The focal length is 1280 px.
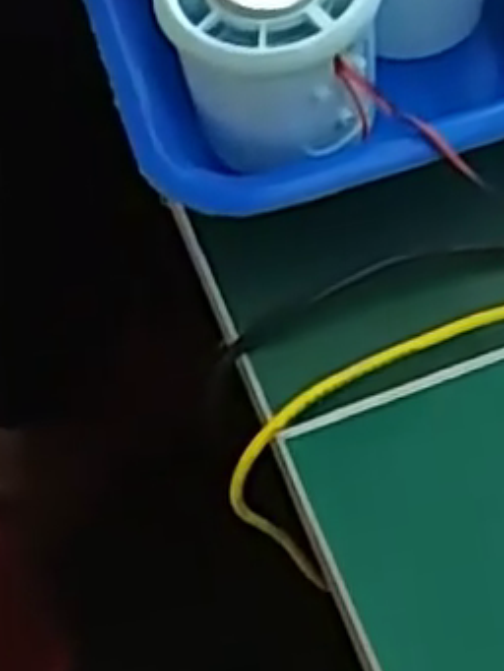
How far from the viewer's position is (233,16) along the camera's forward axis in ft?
1.02

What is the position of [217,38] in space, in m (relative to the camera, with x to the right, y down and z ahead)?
(-0.008, -0.073, 0.313)

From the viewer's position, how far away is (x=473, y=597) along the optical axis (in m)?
0.30

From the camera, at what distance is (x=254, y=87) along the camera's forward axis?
31.7 centimetres

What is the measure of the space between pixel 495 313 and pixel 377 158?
50 mm

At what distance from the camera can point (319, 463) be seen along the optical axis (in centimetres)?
32.2

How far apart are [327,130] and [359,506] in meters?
0.10

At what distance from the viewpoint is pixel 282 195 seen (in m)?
0.33

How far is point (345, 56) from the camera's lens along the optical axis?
318 millimetres

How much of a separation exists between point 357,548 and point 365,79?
0.12m

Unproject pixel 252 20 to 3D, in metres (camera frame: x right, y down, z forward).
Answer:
(0.000, -0.076, 0.310)

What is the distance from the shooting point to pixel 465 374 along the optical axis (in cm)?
32.8

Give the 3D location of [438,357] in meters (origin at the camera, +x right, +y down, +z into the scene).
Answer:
(0.048, 0.006, 0.327)

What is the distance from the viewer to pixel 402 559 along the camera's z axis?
0.31 m

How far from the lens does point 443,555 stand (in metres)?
0.31
